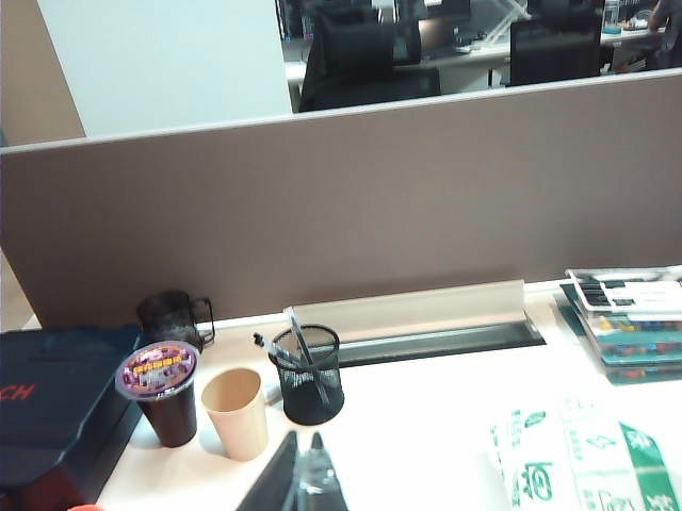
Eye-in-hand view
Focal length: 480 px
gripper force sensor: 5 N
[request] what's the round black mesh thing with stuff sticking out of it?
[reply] it's a pen holder with a few pens in it.
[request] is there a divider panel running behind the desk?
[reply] yes, a brownish-grey panel runs along the back of the desk.
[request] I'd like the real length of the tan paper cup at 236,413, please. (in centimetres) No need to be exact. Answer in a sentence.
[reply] Tip to tip, the tan paper cup at 236,413 measures about 11 centimetres.
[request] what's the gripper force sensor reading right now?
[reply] the gripper force sensor reads 5 N.
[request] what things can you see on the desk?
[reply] there's a dark box, a dark mug, a sealed cup with a purple lid, a tan cup, a black mesh holder with pens, a stack of stationery packs and a white and green package.
